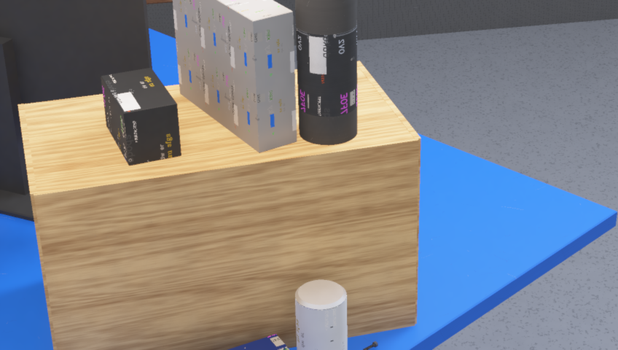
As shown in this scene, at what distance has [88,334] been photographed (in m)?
1.56

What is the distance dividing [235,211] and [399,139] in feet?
0.75

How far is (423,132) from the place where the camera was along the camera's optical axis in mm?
3999

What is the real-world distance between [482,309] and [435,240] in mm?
175

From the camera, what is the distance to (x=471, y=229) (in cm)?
192.1

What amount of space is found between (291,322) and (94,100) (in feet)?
1.35

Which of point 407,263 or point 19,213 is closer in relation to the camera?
point 407,263

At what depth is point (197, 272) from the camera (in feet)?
5.12

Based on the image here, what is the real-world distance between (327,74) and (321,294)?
279 mm

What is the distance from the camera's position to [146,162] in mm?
1520

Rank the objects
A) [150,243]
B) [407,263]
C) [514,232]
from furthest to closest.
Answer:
[514,232], [407,263], [150,243]

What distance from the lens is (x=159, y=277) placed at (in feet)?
5.09

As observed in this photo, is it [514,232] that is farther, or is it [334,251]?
[514,232]

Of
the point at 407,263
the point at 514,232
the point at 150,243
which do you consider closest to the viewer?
the point at 150,243

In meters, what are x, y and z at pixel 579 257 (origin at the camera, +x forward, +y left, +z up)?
(3.301, -0.731, -0.224)

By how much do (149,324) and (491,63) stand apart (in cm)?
310.3

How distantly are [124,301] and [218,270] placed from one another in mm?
126

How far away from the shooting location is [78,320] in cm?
154.8

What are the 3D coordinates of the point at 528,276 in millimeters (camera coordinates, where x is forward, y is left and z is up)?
(1821, -328, -152)

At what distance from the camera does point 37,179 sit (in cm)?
149.0

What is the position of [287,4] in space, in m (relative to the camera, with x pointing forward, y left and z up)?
(4.605, 0.081, 0.645)

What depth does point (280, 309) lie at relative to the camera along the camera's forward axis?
63.89 inches
